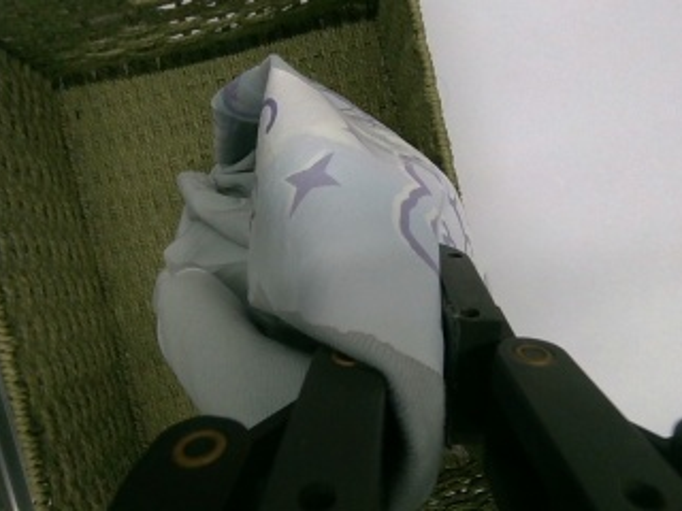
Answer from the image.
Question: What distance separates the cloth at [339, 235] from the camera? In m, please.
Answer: 0.089

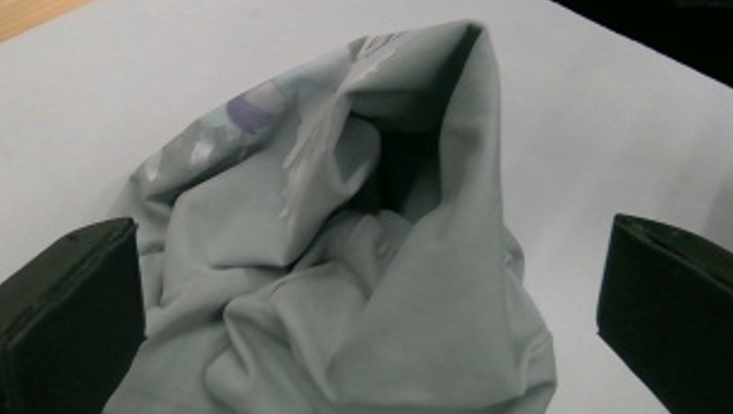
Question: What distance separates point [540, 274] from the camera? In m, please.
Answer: 0.323

